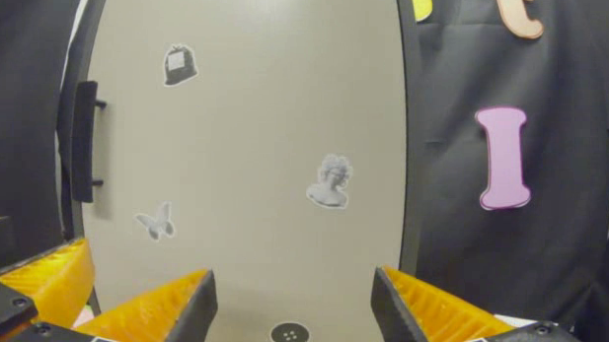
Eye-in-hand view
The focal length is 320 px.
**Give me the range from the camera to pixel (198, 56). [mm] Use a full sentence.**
The camera is separated from pixel (198, 56) by 269 mm.

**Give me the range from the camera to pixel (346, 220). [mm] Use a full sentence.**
The camera is separated from pixel (346, 220) by 247 mm.

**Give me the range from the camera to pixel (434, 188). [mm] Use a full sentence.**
The camera is separated from pixel (434, 188) by 716 mm.

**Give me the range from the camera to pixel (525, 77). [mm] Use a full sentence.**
The camera is separated from pixel (525, 77) by 645 mm.

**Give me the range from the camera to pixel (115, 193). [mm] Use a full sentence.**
The camera is separated from pixel (115, 193) by 278 mm.

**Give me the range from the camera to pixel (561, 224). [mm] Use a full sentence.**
The camera is separated from pixel (561, 224) by 644 mm.

